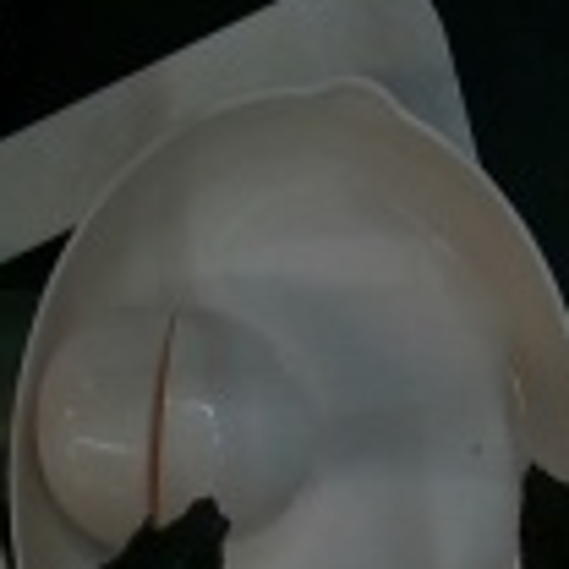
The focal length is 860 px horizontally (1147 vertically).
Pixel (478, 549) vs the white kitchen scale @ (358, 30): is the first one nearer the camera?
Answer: Yes
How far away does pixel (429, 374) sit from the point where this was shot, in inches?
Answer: About 7 inches
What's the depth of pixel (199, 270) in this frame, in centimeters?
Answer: About 19 centimeters
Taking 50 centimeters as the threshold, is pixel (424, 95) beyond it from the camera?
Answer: No
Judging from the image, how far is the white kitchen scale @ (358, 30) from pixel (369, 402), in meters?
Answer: About 0.07 meters
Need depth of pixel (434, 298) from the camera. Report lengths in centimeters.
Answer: About 18 centimeters
